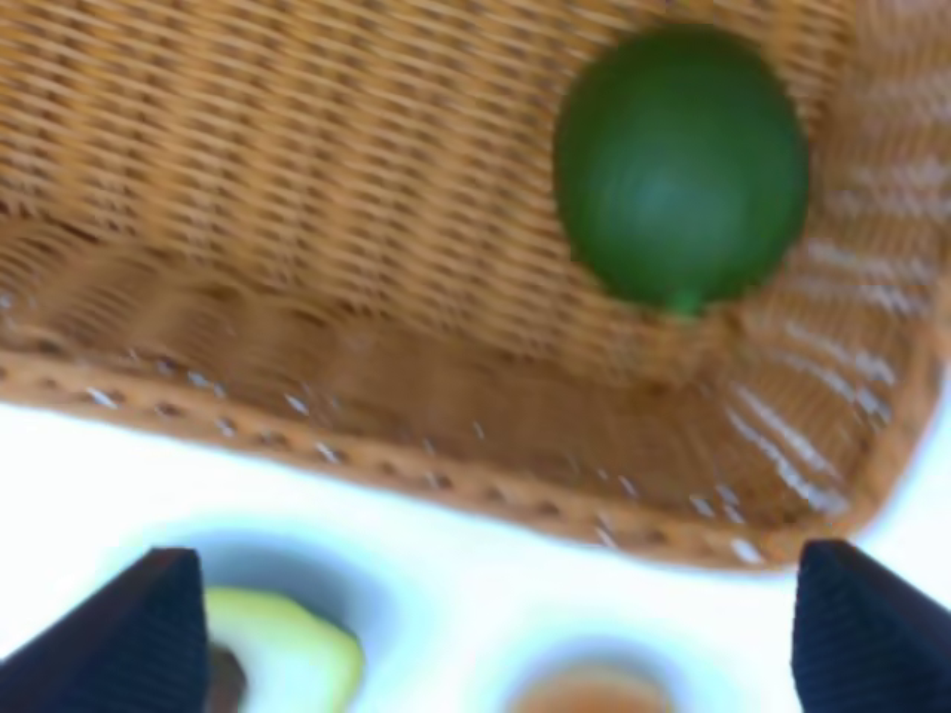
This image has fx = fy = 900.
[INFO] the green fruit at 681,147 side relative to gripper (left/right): Right
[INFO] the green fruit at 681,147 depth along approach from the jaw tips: 0.11 m
